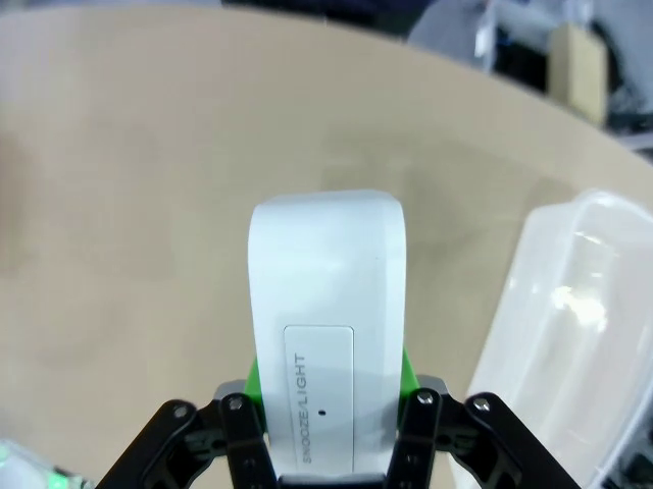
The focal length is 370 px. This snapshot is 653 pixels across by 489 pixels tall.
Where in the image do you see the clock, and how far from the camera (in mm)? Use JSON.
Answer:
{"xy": [327, 295], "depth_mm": 97}

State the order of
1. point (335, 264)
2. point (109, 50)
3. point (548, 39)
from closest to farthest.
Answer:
point (335, 264) < point (109, 50) < point (548, 39)

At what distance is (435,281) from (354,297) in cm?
26.6

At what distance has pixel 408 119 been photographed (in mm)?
318

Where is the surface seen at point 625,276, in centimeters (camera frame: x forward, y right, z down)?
(34.1, 35.7, 2.9)

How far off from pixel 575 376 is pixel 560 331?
80 millimetres

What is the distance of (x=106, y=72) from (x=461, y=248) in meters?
0.392

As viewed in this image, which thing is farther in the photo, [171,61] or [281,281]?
[171,61]

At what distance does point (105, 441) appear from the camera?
1.178ft

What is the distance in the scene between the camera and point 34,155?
0.300 meters

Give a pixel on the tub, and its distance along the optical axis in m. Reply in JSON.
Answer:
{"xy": [587, 326], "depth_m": 0.364}

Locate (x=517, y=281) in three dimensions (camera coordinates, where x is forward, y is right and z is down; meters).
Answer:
(0.321, 0.181, 0.028)

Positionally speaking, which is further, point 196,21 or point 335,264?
point 196,21

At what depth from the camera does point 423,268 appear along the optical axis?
1.120ft

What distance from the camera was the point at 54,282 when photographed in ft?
1.064

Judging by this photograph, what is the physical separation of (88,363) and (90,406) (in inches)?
2.46

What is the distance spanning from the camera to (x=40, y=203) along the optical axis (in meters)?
0.309

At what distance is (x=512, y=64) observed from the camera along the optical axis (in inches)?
42.90

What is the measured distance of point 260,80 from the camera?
1.000 feet
